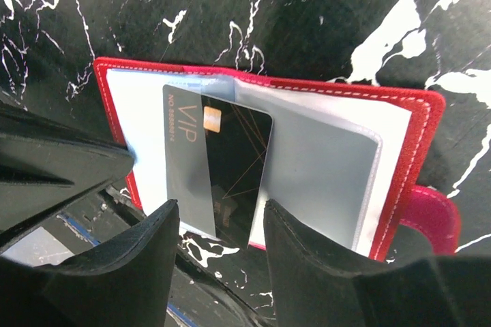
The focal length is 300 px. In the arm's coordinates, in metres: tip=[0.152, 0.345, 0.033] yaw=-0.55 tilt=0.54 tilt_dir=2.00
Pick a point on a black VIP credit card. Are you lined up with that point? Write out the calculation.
Black VIP credit card: at (218, 131)
Going straight down, the gripper lands at: (226, 196)
Offset right in the image ≈ -0.004 m
Offset up in the image ≈ 0.036 m
Image right, in the arm's axes = (cos(yaw), sin(yaw)) = (cos(-0.55), sin(-0.55)) = (0.853, -0.523)
Image up, in the arm's axes = (-sin(yaw), cos(yaw)) = (0.523, 0.853)
Move = offset right × image right + offset up × image up = -0.004 × (0.853, -0.523) + 0.036 × (0.523, 0.853) = (0.015, 0.033) m
New position = tip + move = (0.152, 0.345) + (0.015, 0.033) = (0.167, 0.378) m
Length of the move = √(0.015² + 0.033²) = 0.036 m
Lined up (within 0.02 m)? 0.036 ≥ 0.02, so no
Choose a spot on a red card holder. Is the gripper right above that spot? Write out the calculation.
Red card holder: at (423, 102)
Going straight down, the gripper lands at: (226, 196)
Offset right in the image ≈ 0.071 m
Offset up in the image ≈ 0.060 m
Image right, in the arm's axes = (cos(yaw), sin(yaw)) = (cos(-0.55), sin(-0.55)) = (0.853, -0.523)
Image up, in the arm's axes = (-sin(yaw), cos(yaw)) = (0.523, 0.853)
Move = offset right × image right + offset up × image up = 0.071 × (0.853, -0.523) + 0.060 × (0.523, 0.853) = (0.092, 0.014) m
New position = tip + move = (0.152, 0.345) + (0.092, 0.014) = (0.244, 0.359) m
Length of the move = √(0.092² + 0.014²) = 0.093 m
Lined up (within 0.02 m)? 0.093 ≥ 0.02, so no
